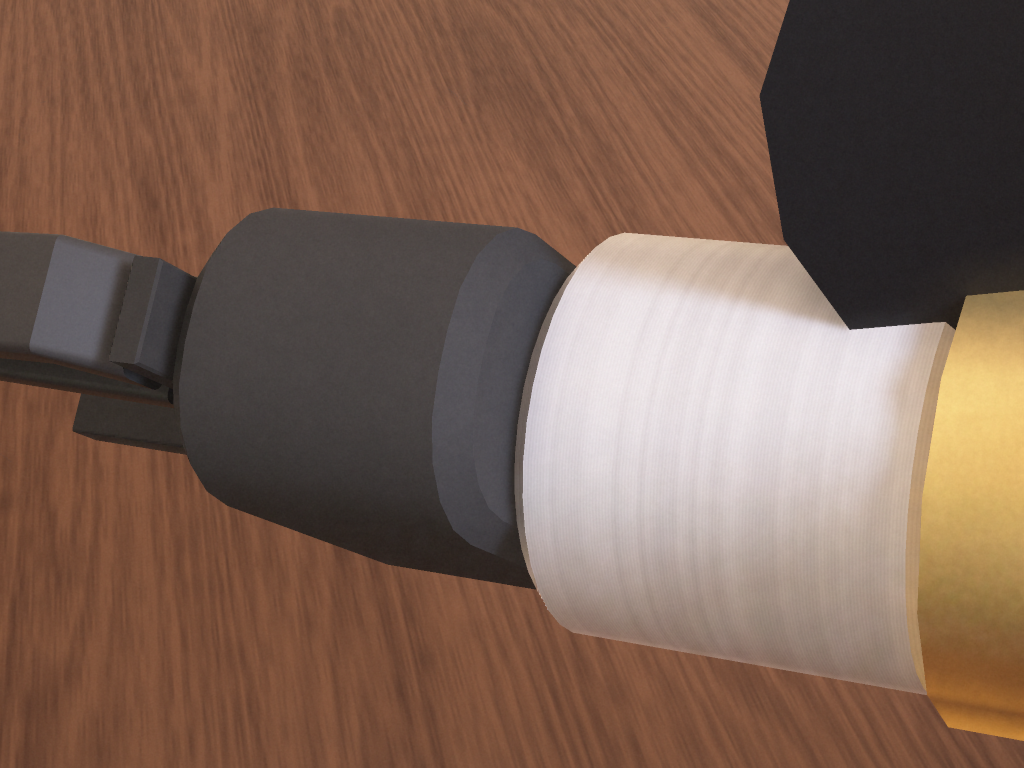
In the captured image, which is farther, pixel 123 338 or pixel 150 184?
pixel 150 184

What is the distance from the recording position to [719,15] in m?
1.218

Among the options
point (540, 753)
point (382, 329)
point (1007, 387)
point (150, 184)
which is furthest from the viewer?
point (150, 184)

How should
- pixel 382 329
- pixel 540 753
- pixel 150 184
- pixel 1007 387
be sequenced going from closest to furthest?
pixel 1007 387 < pixel 382 329 < pixel 540 753 < pixel 150 184

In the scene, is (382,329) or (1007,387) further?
(382,329)

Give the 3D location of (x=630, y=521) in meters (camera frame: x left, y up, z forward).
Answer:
(-0.019, -0.021, 0.318)

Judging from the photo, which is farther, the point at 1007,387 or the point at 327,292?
the point at 327,292

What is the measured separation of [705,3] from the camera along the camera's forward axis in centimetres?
123.8

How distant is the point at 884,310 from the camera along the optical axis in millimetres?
306

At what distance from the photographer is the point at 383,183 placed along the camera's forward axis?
3.258 feet

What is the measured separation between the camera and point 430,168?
1.009 m

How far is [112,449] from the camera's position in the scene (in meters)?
0.768

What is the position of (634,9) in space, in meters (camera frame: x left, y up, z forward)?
(-0.074, 0.226, 1.228)

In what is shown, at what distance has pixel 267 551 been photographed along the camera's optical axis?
0.706 m

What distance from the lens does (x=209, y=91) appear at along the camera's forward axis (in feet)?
3.629

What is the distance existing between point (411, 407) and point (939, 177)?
0.086 meters

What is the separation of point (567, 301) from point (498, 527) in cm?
3.8

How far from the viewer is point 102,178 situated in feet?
3.279

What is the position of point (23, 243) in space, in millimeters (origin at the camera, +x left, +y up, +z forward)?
(81, 23, 339)

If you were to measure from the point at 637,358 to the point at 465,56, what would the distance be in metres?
0.856

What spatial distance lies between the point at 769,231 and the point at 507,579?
586 millimetres

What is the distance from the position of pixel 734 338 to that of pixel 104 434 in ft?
0.590

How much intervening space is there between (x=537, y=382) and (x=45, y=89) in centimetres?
84.2
